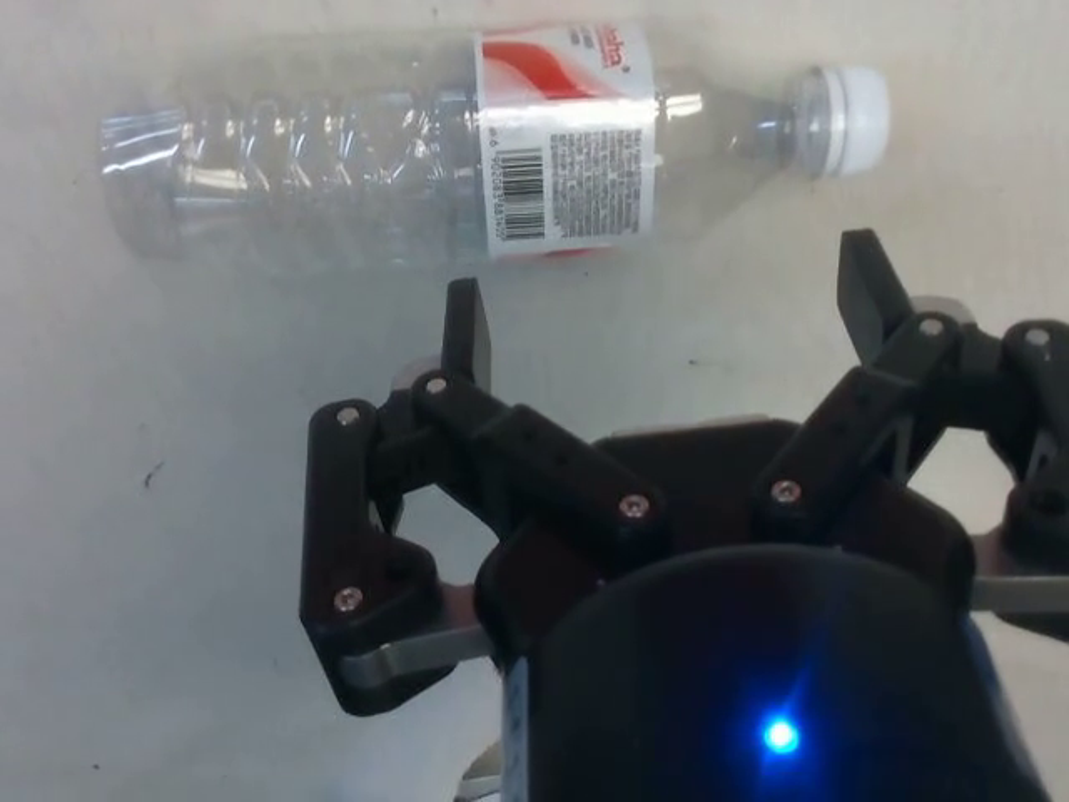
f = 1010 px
| the bottle longest dimension (mm) | 249 |
| width (the bottle) (mm) | 62 |
